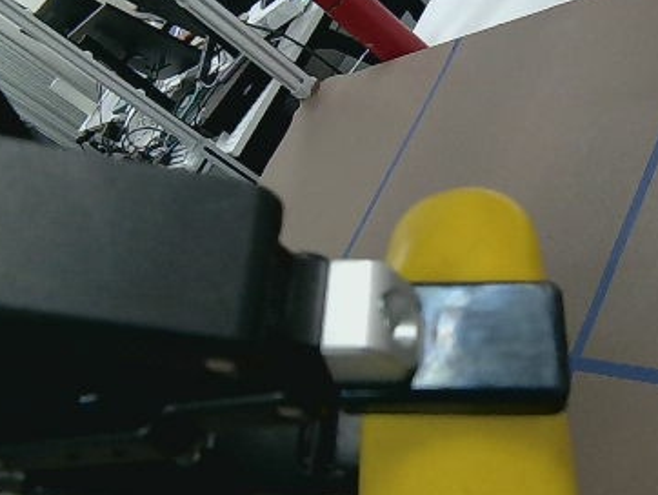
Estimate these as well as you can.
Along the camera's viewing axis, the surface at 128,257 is 0.128m out.
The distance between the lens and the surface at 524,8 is 1.168m.
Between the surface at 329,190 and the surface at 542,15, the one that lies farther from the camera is the surface at 329,190.
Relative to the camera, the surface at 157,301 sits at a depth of 0.126m.
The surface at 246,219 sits 0.134m from the camera.
